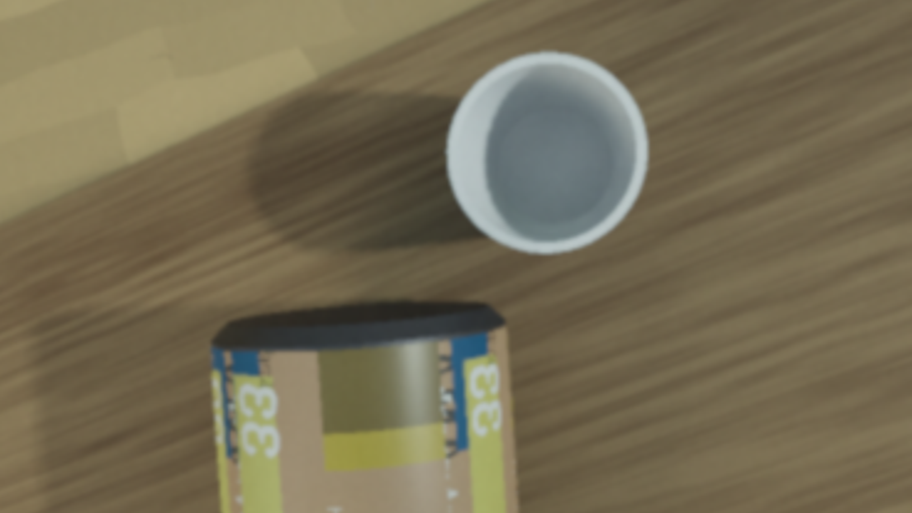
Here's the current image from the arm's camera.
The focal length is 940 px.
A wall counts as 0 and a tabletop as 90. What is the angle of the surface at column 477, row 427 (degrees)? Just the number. 32
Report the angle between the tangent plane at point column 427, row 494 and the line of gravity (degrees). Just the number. 55
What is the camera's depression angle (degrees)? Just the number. 81
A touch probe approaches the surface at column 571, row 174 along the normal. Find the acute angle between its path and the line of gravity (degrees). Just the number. 0
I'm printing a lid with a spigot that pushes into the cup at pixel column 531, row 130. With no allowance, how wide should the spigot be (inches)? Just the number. 1.6
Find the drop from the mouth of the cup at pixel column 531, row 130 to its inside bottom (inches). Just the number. 1.7
